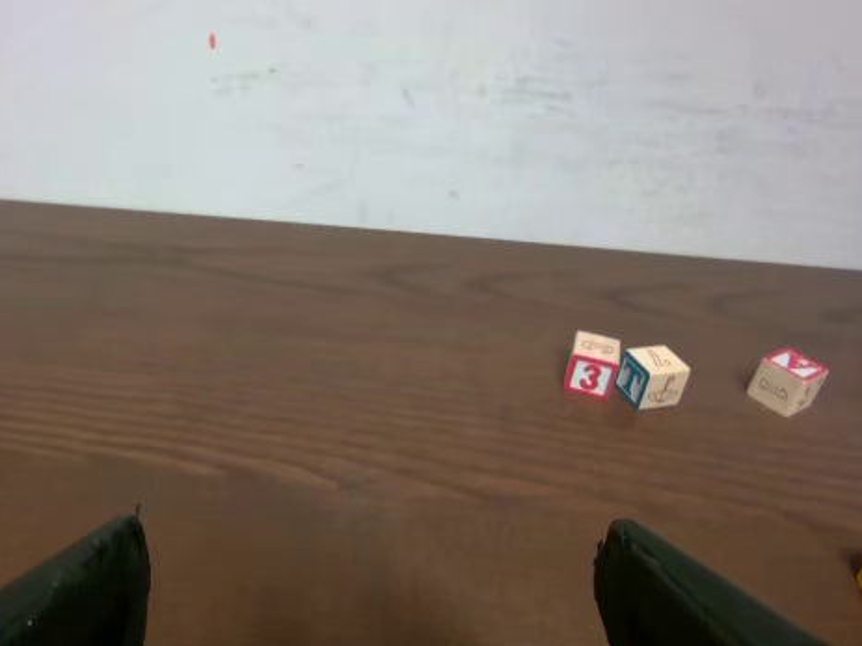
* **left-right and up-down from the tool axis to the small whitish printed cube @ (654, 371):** 17.2 centimetres to the right / 11.1 centimetres down
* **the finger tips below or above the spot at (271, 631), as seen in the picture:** above
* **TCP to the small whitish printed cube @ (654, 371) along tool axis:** 25.5 centimetres
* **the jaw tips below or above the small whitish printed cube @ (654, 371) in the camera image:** below
